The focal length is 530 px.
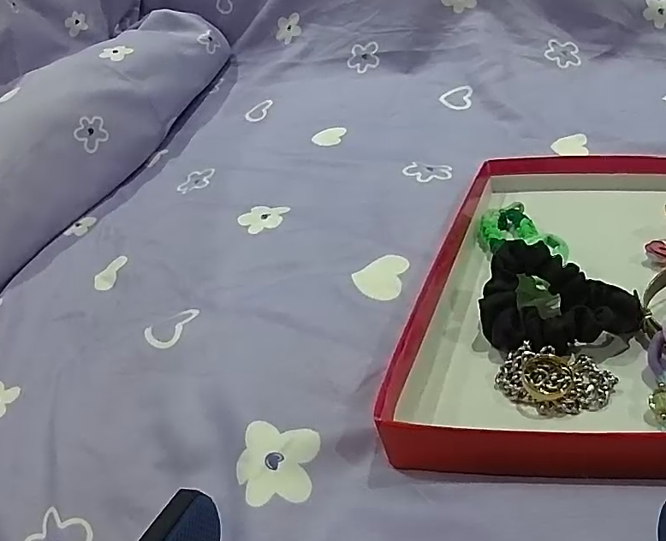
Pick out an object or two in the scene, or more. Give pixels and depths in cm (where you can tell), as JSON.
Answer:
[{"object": "red tray", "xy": [644, 453], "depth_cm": 14.9}, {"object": "silver chain", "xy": [553, 381]}, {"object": "green chain", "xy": [507, 228]}, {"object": "black scrunchie", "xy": [549, 294], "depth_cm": 24.6}]

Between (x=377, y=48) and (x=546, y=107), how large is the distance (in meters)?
0.228

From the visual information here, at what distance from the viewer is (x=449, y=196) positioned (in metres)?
0.400

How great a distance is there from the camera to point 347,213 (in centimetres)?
41.0

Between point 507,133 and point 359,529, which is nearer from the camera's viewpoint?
point 359,529

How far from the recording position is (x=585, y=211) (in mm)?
352

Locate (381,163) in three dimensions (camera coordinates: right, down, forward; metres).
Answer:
(0.041, -0.097, 0.473)

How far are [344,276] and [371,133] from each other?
0.241 meters

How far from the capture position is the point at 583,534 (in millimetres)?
139

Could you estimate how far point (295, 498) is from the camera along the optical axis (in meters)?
0.204

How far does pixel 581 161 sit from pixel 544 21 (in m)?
0.267

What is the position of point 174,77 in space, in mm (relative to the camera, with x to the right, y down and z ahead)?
(-219, -258, 654)

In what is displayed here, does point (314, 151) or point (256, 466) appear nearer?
point (256, 466)

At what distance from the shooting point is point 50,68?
578mm

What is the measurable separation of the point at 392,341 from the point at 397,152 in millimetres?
262

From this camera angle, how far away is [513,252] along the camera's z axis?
0.259m

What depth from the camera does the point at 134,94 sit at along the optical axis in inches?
23.62
